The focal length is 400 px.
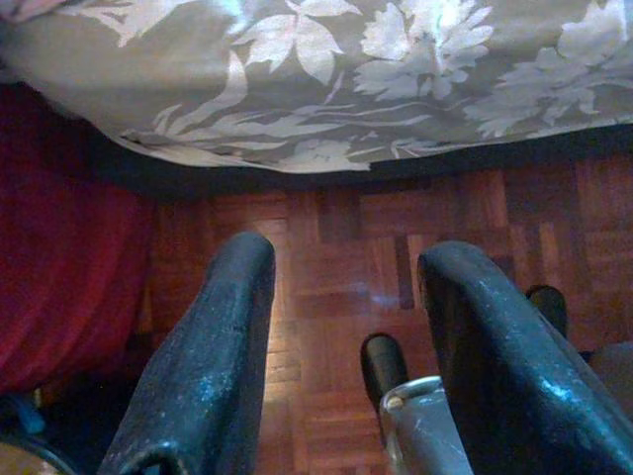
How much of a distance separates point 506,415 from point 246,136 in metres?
0.346

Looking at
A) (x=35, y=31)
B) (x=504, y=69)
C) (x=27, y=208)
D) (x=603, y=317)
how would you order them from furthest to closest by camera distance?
(x=603, y=317) → (x=27, y=208) → (x=504, y=69) → (x=35, y=31)

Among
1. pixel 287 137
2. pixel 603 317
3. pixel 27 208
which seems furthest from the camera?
pixel 603 317

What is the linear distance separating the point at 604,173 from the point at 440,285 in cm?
75.8

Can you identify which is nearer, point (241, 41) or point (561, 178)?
point (241, 41)

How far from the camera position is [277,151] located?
1.352 ft

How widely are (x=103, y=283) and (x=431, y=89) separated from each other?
489 mm

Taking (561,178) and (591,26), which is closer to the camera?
(591,26)

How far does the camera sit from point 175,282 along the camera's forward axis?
69.5cm

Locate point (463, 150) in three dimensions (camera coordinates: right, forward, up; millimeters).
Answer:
(172, 479, 107)

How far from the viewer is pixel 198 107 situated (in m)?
0.317

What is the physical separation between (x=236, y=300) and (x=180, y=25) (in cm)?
27.8

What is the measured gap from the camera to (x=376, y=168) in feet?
1.689

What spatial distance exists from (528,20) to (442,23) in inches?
2.45

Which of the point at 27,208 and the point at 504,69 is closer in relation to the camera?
the point at 504,69

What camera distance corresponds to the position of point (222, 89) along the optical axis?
11.99 inches

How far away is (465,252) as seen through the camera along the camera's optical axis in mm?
87

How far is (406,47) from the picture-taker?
0.293 meters

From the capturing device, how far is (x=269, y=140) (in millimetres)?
384

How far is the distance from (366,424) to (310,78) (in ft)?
1.892

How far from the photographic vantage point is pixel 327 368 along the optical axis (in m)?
0.678

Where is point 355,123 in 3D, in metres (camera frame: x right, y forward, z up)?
(0.032, 0.363, 0.106)

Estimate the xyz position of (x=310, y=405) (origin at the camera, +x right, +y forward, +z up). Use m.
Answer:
(-0.018, 0.678, -0.282)
